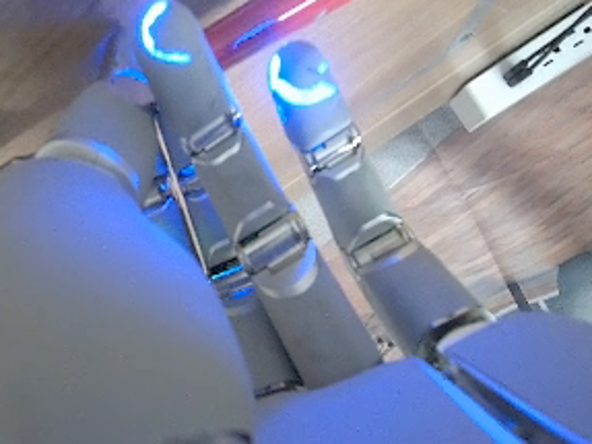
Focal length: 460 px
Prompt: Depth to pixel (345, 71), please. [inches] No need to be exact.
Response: 12 in.

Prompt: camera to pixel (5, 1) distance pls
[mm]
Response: I'd estimate 94 mm.

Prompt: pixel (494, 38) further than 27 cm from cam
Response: Yes.

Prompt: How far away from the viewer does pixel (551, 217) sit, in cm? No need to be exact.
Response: That's 77 cm.

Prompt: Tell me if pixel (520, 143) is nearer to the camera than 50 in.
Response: Yes.

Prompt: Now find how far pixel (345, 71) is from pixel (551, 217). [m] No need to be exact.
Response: approx 0.57 m

